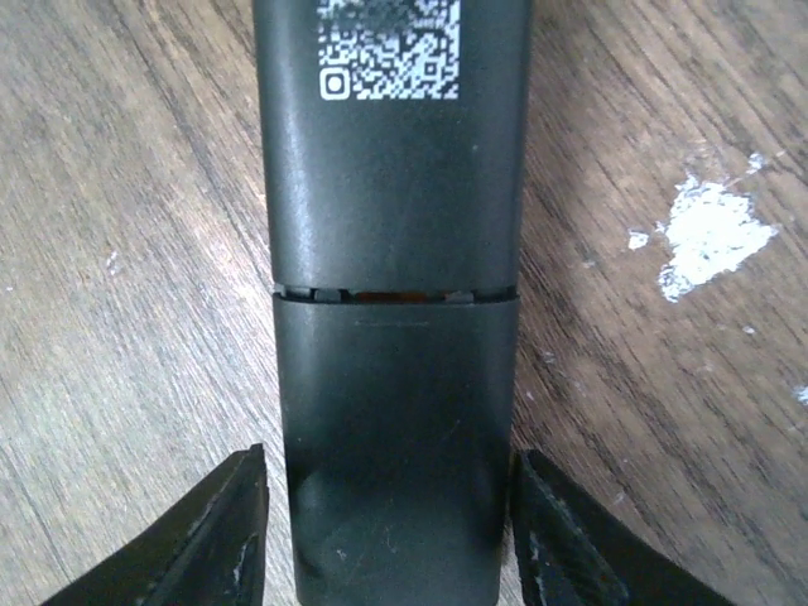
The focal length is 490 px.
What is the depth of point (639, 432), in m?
0.091
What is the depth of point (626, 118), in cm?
8.7
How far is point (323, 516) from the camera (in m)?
0.082
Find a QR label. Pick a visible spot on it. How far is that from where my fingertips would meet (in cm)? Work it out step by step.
Where the fingertips would meet: at (409, 480), depth ≈ 9.5 cm
QR label: at (385, 49), depth ≈ 6.4 cm
Ahead = object depth - fingertip depth = 6.4 - 9.5 = -3.1 cm
Right of the fingertips ≈ -0.4 cm
Down from the fingertips ≈ -6.8 cm
Distance = √(ahead² + right² + down²) = √((-3.1)² + (-0.4)² + (-6.8)²) = 7.5 cm
